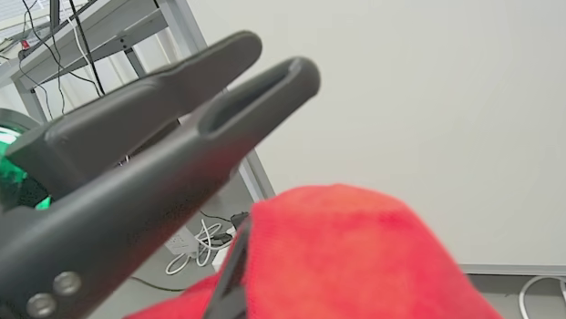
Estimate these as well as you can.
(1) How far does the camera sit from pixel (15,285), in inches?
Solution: Looks like 3.4in.
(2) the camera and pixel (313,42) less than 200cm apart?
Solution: Yes.
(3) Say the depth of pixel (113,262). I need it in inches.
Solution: The camera is 3.8in from pixel (113,262).
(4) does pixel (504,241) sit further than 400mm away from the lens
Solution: Yes.
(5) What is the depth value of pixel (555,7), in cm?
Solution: Maybe 53.2cm.
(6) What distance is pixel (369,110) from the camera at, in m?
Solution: 0.729m, roughly.
